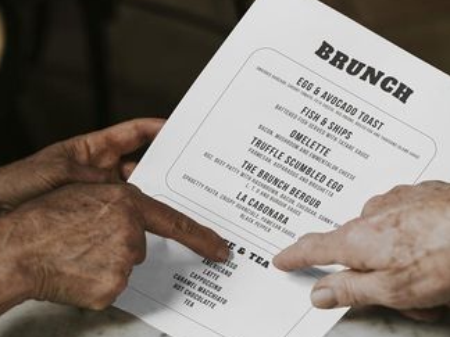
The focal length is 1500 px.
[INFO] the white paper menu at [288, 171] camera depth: 107 cm
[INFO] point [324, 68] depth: 109 cm
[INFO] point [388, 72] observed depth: 108 cm
